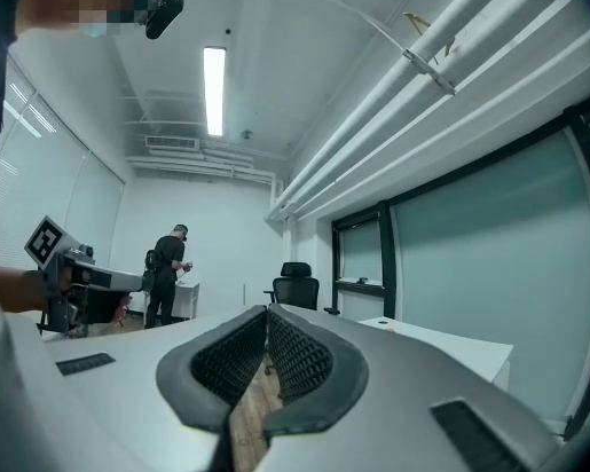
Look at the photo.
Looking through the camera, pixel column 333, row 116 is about 1.971 metres away.
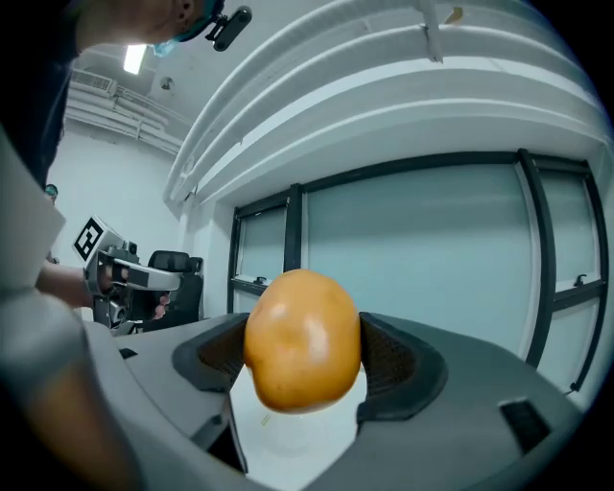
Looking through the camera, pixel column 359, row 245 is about 0.912 metres away.
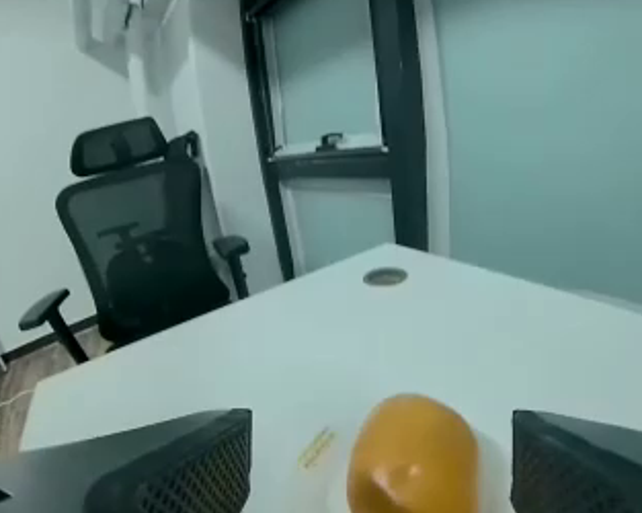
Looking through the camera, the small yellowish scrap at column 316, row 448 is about 0.222 metres away.
